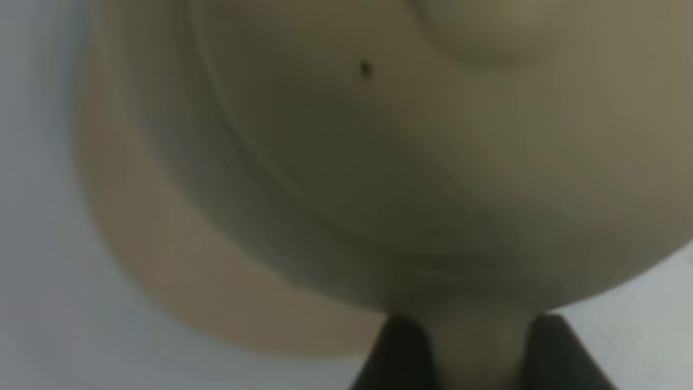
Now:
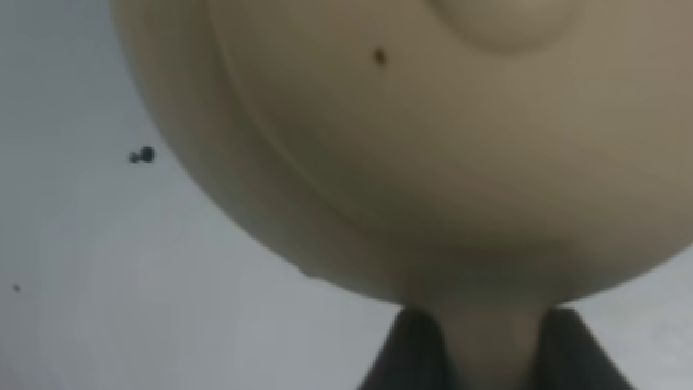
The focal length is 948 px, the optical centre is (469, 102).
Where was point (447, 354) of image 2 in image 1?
on the gripper
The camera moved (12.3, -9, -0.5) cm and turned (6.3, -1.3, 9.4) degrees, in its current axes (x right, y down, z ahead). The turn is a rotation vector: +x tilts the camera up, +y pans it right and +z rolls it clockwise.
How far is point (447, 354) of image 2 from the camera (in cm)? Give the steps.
Match in image 1: it moves with the camera, so can't triangulate
Depth by eye: about 10.7 cm
